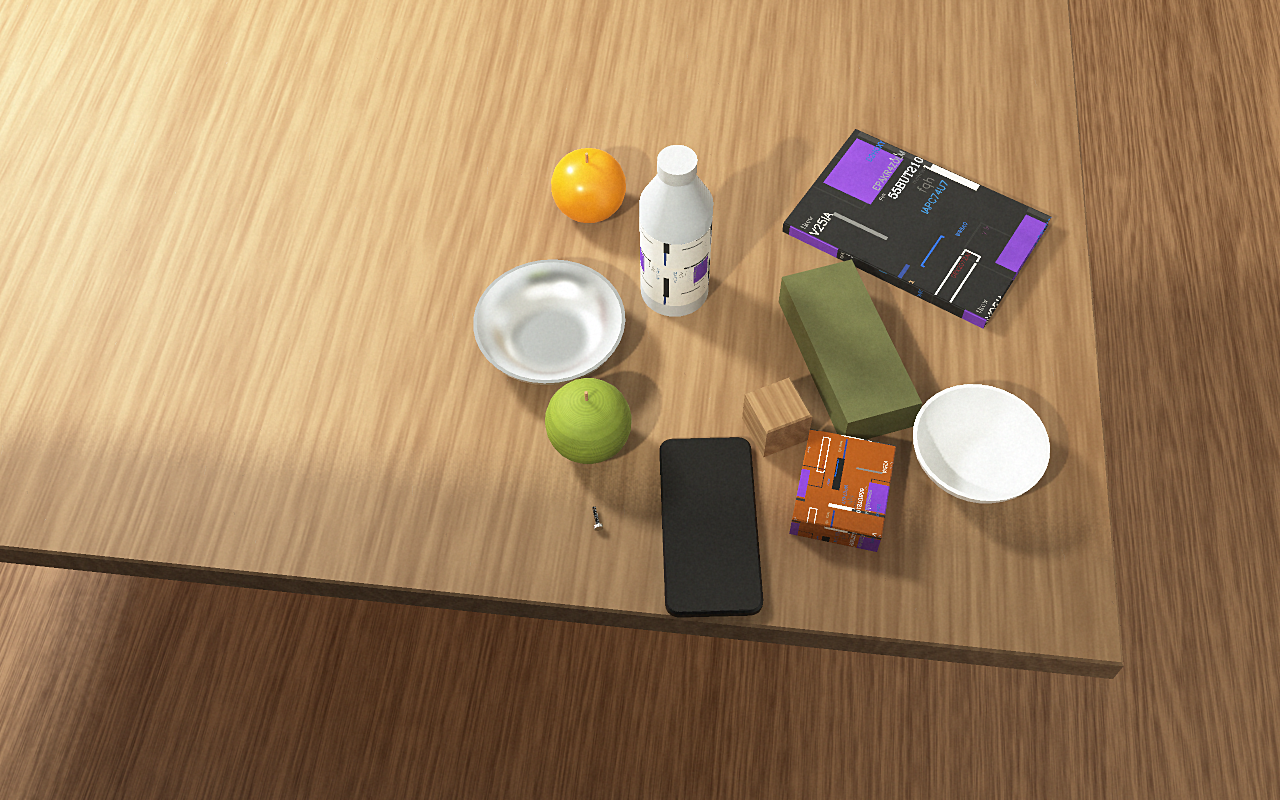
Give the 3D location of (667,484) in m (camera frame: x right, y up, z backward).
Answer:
(0.021, -0.065, -1.017)

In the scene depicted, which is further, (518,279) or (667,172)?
(518,279)

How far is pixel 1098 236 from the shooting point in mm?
1940

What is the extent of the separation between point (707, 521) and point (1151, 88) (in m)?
1.46

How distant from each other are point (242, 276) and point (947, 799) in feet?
3.15

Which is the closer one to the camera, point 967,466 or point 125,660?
point 967,466

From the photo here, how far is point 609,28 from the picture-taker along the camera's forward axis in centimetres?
129.9

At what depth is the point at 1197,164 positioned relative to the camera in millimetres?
2013

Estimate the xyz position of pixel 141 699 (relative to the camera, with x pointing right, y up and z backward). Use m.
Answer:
(-0.593, -0.356, -1.578)

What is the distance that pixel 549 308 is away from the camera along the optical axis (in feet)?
3.65

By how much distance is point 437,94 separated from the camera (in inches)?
49.32

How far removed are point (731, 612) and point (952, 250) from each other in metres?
0.39

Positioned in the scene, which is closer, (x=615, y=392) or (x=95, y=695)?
(x=615, y=392)

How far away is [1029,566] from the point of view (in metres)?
0.99

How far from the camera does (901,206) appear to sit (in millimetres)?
1158

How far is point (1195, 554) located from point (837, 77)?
0.82m

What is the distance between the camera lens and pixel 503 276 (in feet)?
3.60
